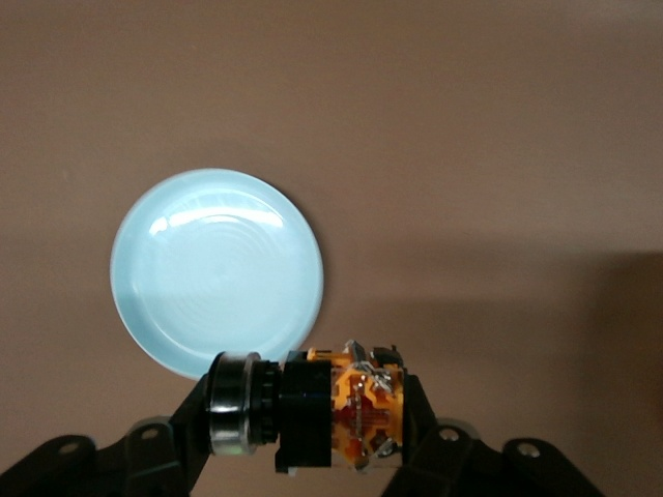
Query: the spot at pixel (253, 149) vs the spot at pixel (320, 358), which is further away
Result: the spot at pixel (253, 149)
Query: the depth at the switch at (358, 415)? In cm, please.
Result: roughly 13.1 cm
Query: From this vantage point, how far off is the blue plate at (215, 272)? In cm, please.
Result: roughly 36.0 cm
